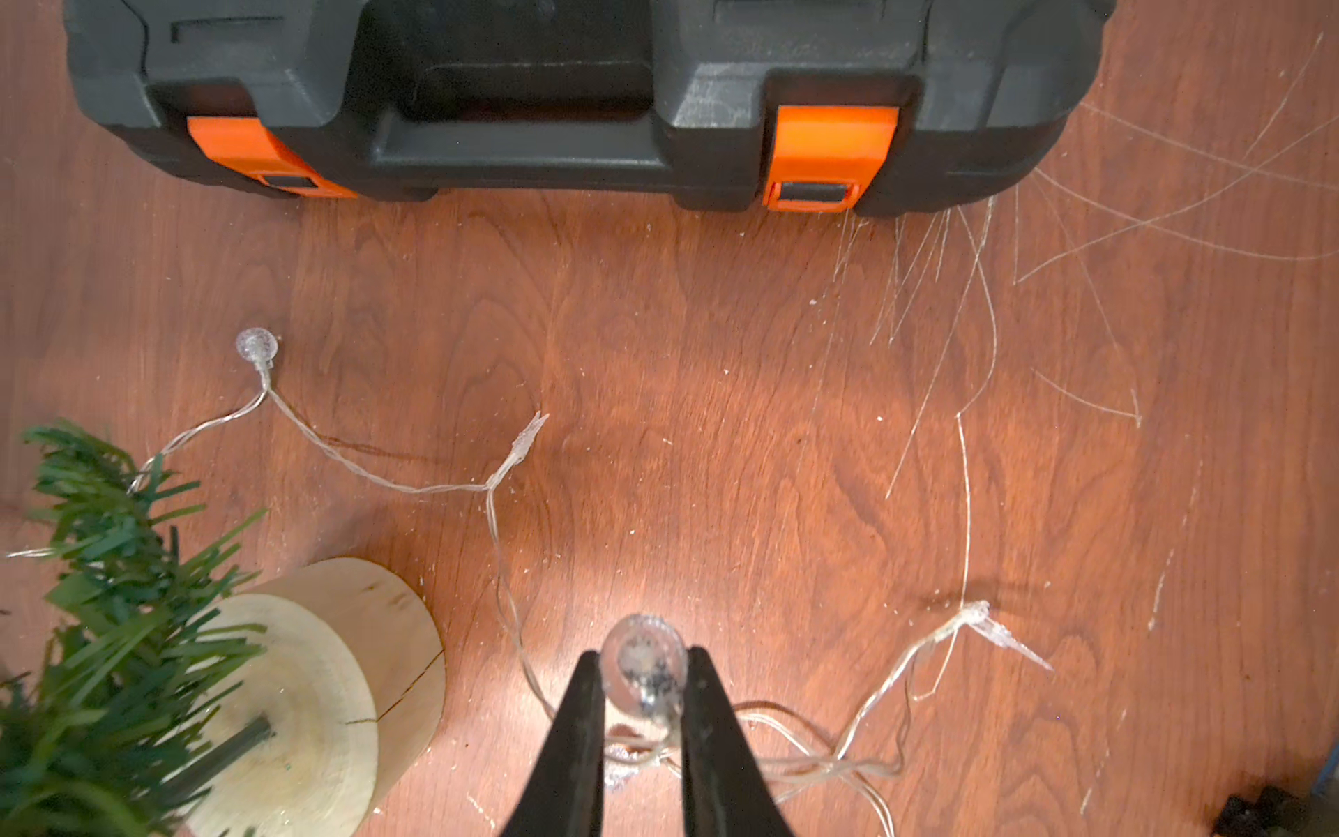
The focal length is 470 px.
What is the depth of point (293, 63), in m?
0.15
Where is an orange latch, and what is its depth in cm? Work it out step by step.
Position in the image: (830, 149)
Edge pixels: (772, 157), (884, 160)
Span in pixels = √((884 − 772)² + (160 − 157)²) = 112 px
Actual span ≈ 3.4 cm
Distance = focal length × actual span ÷ span in pixels = 470 × 3.4 ÷ 112 = 14.3 cm
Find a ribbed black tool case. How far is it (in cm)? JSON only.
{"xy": [820, 106], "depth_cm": 13.9}
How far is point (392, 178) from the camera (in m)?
0.19
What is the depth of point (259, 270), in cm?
24.3
